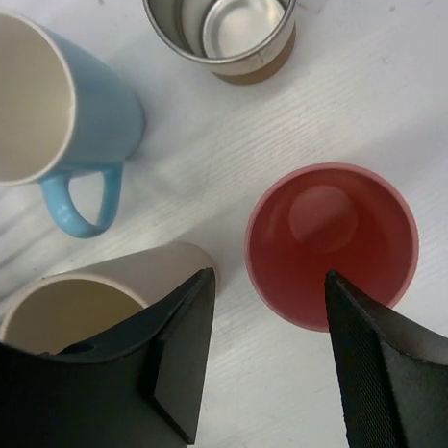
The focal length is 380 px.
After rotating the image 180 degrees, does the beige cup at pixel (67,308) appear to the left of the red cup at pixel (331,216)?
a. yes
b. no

b. no

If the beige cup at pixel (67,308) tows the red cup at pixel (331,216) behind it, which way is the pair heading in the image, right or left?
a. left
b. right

a. left

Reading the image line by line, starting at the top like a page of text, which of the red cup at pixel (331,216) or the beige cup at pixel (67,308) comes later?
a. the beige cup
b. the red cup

a. the beige cup

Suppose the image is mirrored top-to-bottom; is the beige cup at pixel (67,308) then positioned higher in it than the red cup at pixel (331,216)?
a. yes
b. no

a. yes

